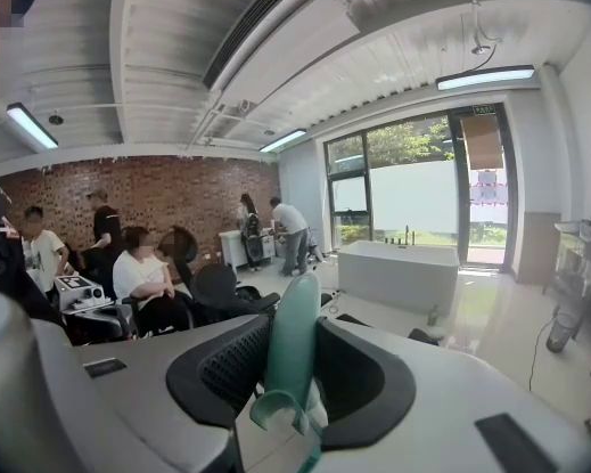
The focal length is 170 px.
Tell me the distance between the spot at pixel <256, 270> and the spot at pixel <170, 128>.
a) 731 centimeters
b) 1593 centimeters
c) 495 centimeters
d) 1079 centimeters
c
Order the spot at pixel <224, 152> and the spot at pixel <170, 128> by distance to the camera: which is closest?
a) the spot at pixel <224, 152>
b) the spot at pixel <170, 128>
b
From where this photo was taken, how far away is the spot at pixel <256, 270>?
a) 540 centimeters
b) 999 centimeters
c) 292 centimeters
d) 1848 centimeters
a
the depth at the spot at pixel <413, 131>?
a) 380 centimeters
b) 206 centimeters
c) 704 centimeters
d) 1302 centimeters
a
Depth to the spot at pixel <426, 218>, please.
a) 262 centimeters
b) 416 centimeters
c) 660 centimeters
b
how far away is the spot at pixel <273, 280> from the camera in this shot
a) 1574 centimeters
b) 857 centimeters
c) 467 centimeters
c
